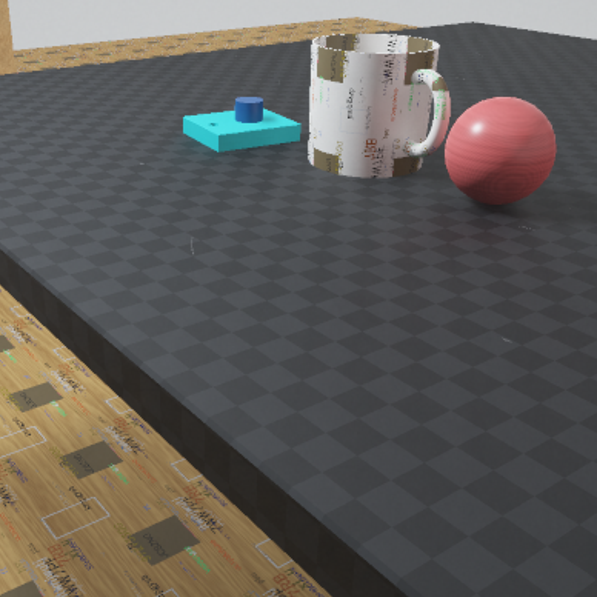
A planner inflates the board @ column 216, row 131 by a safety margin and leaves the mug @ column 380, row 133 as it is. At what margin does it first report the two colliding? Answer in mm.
28

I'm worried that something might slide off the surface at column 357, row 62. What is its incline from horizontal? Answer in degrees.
89

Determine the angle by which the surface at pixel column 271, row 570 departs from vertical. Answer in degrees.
90

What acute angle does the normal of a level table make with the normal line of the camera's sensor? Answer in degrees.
64

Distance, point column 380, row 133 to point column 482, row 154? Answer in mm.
89

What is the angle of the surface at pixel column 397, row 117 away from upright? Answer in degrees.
2

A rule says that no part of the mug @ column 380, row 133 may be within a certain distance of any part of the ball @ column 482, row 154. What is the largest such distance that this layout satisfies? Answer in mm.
7

